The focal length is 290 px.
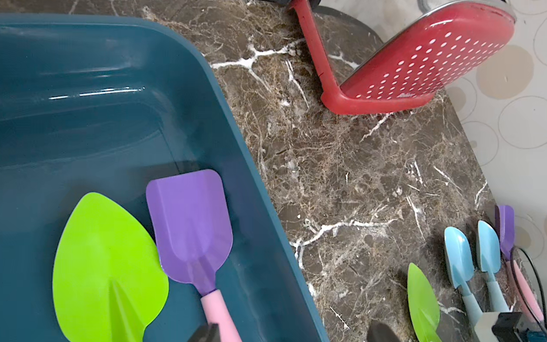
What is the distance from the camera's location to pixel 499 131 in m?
0.63

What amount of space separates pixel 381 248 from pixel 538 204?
0.48m

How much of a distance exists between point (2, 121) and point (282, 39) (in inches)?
12.48

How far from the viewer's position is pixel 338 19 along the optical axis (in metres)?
0.37

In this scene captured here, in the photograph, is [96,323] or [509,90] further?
[509,90]

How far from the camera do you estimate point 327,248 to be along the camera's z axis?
0.35m

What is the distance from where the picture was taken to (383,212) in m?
0.42

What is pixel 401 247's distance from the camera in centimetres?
41.4

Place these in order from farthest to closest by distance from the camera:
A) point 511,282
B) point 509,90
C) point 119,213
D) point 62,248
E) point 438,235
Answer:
point 509,90
point 511,282
point 438,235
point 119,213
point 62,248

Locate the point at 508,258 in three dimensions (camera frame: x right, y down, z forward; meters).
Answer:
(0.459, 0.159, 0.540)

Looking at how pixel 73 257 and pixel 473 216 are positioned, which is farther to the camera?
pixel 473 216

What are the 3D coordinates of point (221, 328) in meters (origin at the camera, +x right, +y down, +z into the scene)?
(-0.042, 0.121, 0.244)

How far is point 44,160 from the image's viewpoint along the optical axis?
0.782 feet

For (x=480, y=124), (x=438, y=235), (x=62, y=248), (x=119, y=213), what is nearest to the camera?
(x=62, y=248)

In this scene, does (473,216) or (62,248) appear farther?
(473,216)

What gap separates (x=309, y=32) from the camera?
0.40m

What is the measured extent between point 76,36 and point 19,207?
0.400ft

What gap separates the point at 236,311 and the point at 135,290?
0.09 metres

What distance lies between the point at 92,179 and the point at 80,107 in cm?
6.0

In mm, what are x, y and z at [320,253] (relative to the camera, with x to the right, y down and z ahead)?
(57, 91, 342)

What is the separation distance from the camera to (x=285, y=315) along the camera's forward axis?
25.7cm

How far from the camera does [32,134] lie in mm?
239

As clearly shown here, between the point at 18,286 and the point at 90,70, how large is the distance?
158mm
